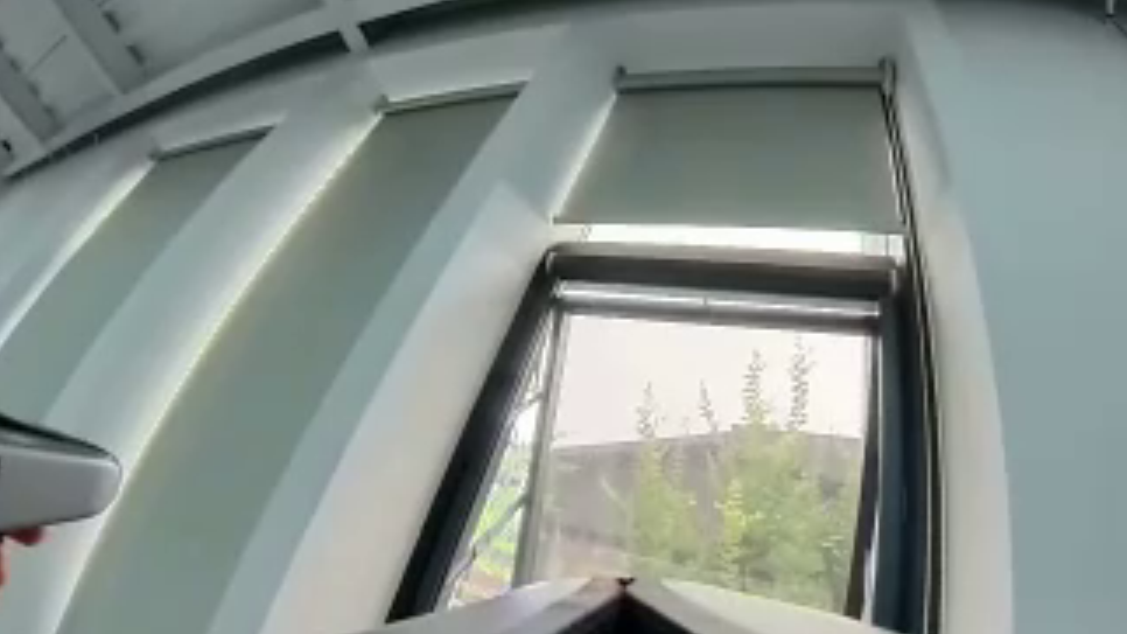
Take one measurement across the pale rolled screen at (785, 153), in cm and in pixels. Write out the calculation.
Physical size ≈ 69.7 cm
Edge pixels: (595, 147), (889, 157)
Apparent size = √((889 - 595)² + (157 - 147)²) = 294 px
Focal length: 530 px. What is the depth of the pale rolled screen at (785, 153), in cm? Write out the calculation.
Depth = focal length · physical size / apparent size = 530 · 69.7 / 294 = 125.6 cm
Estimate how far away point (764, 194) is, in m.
1.07
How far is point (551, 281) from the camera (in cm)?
112.2
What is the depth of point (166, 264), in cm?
118.4
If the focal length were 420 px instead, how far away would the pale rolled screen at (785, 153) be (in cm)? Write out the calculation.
Depth = focal length · physical size / apparent size = 420 · 69.7 / 294 = 99.6 cm
